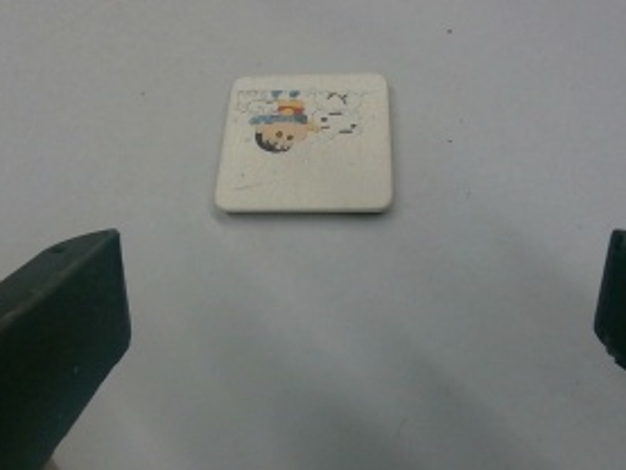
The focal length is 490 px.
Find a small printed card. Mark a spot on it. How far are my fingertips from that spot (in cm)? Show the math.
Where the fingertips would meet: at (356, 245), depth: about 11.2 cm
Small printed card: at (306, 143), depth: about 17.0 cm
Ahead = object depth - fingertip depth = 17.0 - 11.2 = 5.8 cm
Right of the fingertips: about -1.3 cm
Down from the fingertips: about -3.2 cm
Total distance = sqrt(ahead^2 + right^2 + down^2) = sqrt(5.8^2 + (-1.3)^2 + (-3.2)^2) = 6.8 cm
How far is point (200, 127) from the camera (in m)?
0.183
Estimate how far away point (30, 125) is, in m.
0.188
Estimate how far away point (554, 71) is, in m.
0.186
